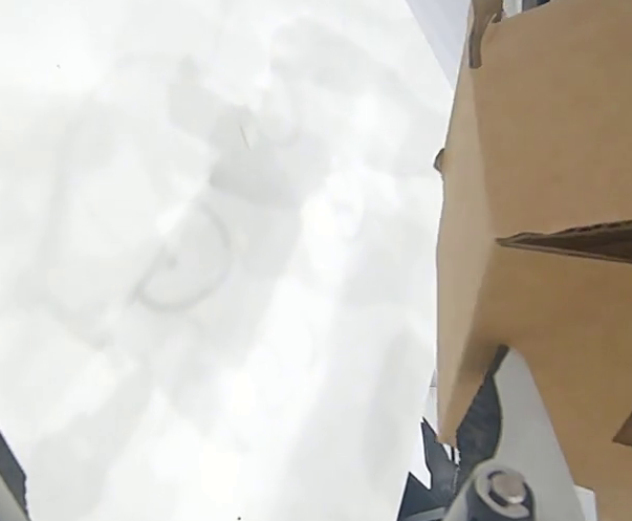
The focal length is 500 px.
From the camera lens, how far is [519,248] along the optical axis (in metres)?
0.110

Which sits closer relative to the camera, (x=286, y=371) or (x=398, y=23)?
(x=286, y=371)

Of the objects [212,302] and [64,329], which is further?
[212,302]

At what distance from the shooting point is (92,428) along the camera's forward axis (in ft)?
0.767

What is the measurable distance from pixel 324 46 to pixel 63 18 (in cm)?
25.1

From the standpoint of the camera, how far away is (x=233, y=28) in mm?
384

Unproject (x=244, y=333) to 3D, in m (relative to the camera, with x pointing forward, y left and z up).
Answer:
(0.330, 0.047, -0.049)

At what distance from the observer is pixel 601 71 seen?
129mm

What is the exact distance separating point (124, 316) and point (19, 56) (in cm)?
14.5

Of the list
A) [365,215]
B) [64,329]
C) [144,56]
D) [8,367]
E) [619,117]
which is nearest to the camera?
[619,117]

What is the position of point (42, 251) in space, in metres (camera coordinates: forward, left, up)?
(0.235, 0.136, 0.006)

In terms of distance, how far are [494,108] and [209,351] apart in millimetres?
219

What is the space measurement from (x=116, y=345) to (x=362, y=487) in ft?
0.794

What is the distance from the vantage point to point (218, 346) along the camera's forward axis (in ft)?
1.018

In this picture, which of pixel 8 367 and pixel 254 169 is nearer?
pixel 8 367

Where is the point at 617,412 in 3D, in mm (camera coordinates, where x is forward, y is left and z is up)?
(128, -73, -37)

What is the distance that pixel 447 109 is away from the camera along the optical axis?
0.657m

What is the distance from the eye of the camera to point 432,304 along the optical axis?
0.539 metres

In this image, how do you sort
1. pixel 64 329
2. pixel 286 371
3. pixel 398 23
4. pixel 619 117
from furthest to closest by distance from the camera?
pixel 398 23, pixel 286 371, pixel 64 329, pixel 619 117

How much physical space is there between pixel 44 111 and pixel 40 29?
4.7 centimetres

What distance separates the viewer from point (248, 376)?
1.065 feet

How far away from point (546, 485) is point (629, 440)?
6.2 centimetres

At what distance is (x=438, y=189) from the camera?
0.596 meters
